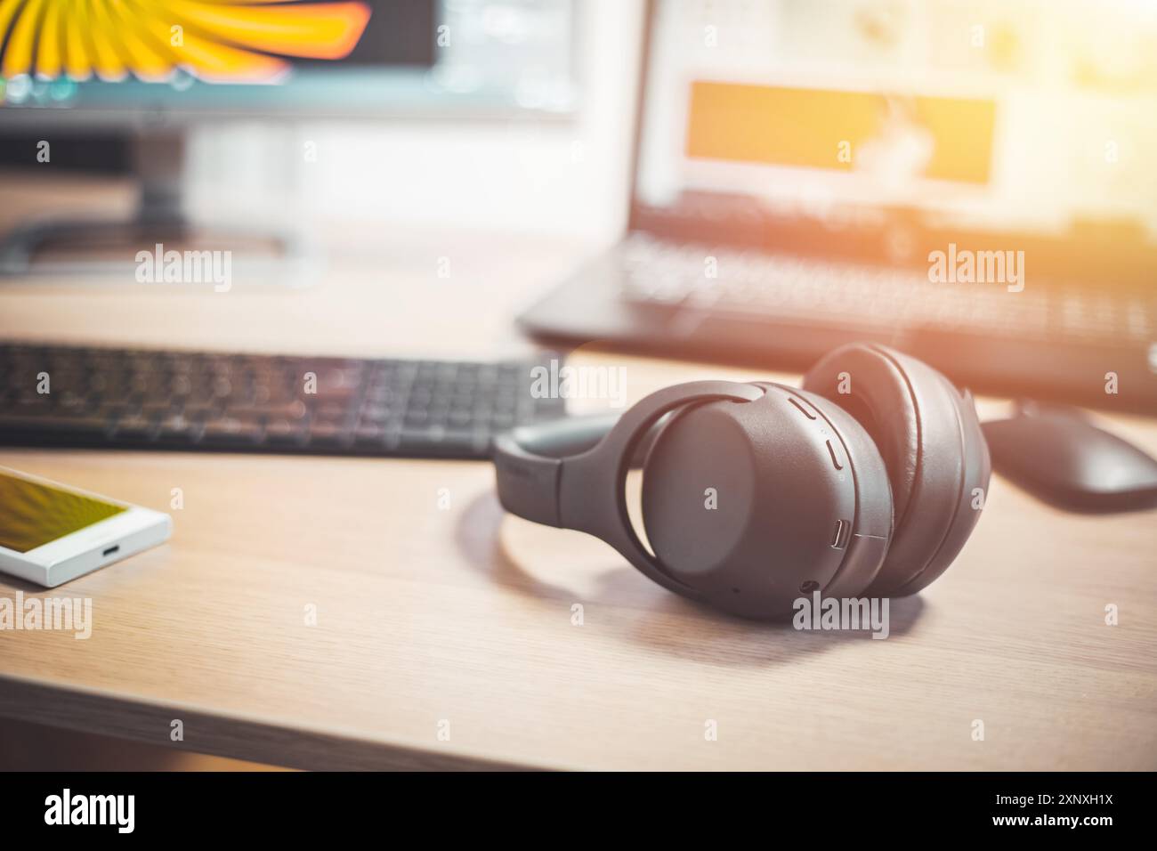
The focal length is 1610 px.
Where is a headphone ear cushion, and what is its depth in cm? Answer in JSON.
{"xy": [912, 455], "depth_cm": 59.8}
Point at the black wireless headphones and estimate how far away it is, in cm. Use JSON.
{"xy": [772, 483], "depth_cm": 58.6}
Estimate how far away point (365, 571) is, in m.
0.64
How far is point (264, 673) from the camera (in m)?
0.57
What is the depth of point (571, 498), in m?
0.65
